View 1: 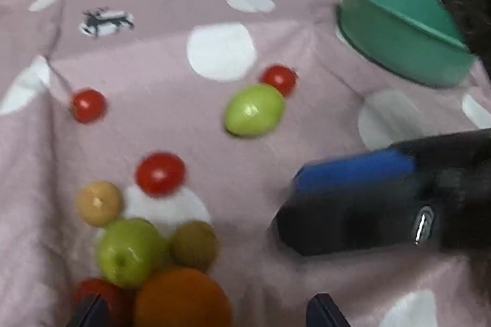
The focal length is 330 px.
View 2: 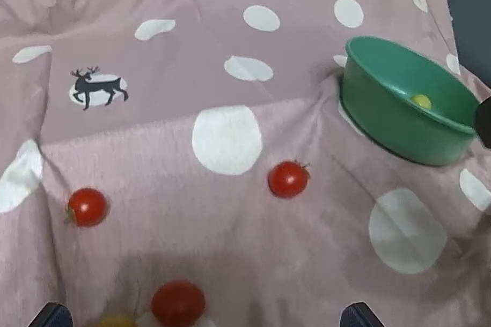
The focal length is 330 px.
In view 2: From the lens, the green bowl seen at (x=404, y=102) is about 10.4 inches away.
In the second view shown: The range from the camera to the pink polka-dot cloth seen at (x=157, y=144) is 10.5 inches.
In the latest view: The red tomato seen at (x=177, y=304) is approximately 1.2 inches in width.
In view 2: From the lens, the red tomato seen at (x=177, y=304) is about 6.9 inches away.
